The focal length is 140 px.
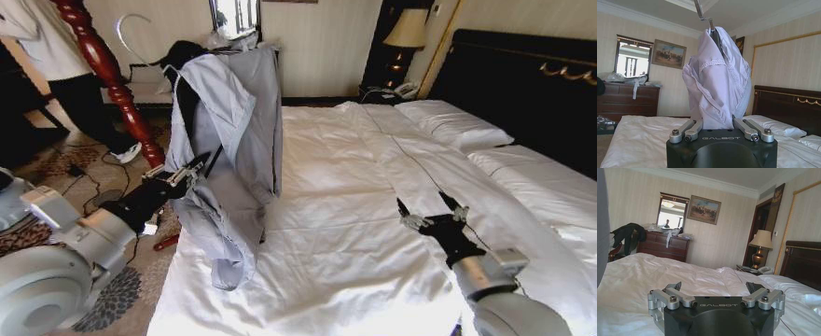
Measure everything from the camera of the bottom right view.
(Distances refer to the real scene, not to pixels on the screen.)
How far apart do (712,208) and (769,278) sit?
2566mm

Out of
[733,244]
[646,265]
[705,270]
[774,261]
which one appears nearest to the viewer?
[646,265]

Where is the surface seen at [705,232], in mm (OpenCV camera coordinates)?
(-67, -562, 3756)

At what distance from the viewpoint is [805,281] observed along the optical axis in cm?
165.3

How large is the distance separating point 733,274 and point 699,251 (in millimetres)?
2405

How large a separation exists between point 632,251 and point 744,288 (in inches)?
117.36

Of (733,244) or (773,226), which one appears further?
(733,244)

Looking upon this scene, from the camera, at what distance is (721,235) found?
149.70 inches

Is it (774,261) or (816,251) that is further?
(774,261)

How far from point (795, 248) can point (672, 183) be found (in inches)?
126.49

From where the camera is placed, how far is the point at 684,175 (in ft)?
11.53

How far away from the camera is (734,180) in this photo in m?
3.40

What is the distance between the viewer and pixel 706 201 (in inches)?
143.46

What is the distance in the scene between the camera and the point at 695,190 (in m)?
3.60

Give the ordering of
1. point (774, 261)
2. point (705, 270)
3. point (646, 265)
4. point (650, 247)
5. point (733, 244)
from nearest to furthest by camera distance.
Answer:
point (646, 265), point (705, 270), point (774, 261), point (650, 247), point (733, 244)

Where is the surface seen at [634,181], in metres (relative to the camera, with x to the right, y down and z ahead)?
(-1.864, -1.828, 3.453)

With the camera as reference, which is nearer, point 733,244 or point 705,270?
point 705,270

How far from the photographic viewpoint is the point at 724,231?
12.446ft

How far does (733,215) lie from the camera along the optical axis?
3.75m

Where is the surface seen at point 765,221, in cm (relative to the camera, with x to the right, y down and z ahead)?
(154.6, -83.7, 363.1)

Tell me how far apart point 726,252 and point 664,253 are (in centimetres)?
167.4

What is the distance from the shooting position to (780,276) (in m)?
1.82

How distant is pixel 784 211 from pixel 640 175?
3.47 meters
